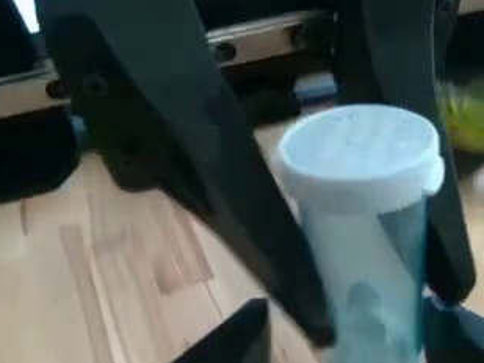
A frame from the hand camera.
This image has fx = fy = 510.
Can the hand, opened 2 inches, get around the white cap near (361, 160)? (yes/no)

yes

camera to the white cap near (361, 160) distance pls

3.0 inches

